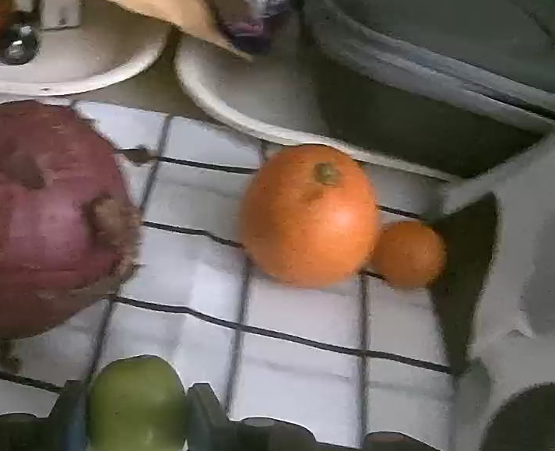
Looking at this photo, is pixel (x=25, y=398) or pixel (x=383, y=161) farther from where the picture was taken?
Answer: pixel (x=383, y=161)
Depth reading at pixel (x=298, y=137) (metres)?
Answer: 0.259
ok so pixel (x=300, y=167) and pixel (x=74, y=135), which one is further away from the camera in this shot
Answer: pixel (x=300, y=167)
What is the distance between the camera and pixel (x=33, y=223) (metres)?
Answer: 0.144
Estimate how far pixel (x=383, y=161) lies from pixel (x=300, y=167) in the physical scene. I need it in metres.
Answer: 0.073
